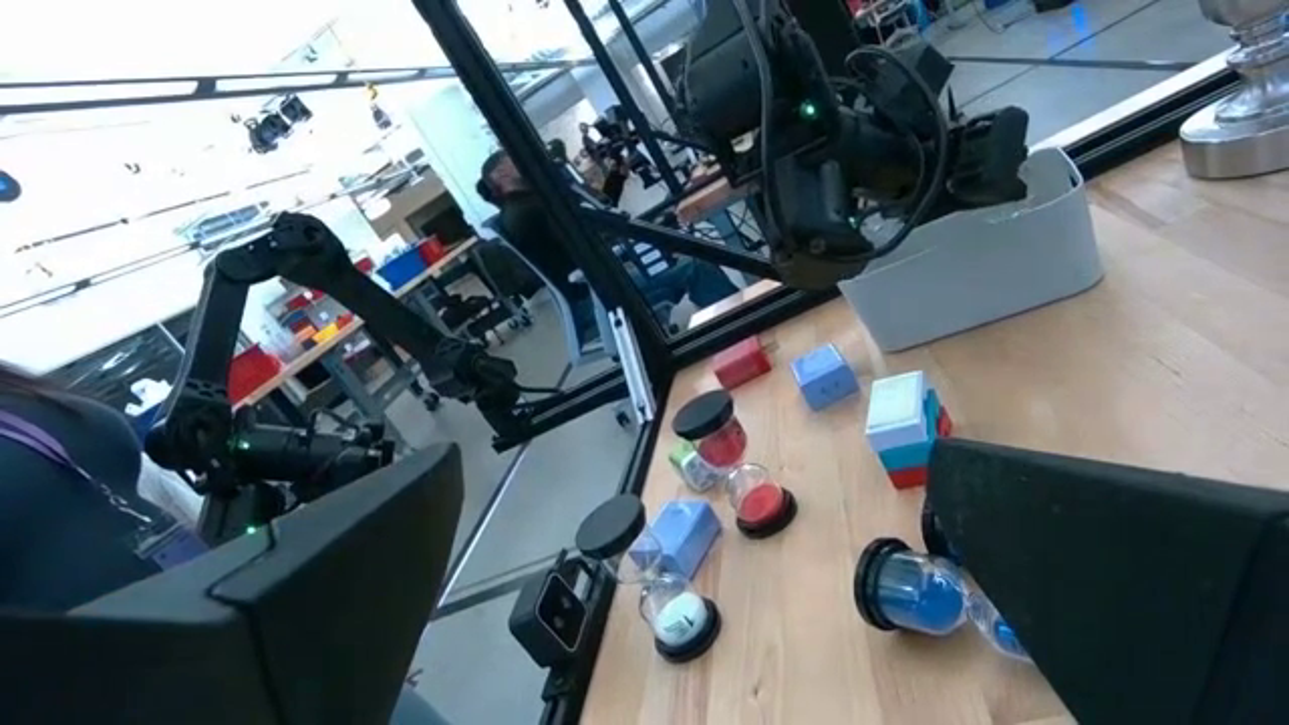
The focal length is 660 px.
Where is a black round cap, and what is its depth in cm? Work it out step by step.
Location: (611, 526)
Edge pixels: (586, 553), (639, 500)
Size in pixels = √((639 − 586)² + (553 − 500)²) = 75 px
True size ≈ 4.3 cm
Depth = focal length × true size ÷ size in pixels = 660 × 4.3 ÷ 75 = 37.8 cm
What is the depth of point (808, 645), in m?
0.358
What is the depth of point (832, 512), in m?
0.441
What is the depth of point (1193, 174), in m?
0.549
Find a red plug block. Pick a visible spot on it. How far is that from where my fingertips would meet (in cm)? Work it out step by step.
Where the fingertips would meet: pixel (704, 471), depth ≈ 10.9 cm
Red plug block: pixel (740, 363), depth ≈ 69.9 cm
Forward = object depth − fingertip depth = 69.9 − 10.9 = 59.0 cm
Right of the fingertips ≈ 9.5 cm
Down from the fingertips ≈ -1.5 cm
Total distance = √(forward² + right² + down²) = √(59.0² + 9.5² + (-1.5)²) = 59.8 cm
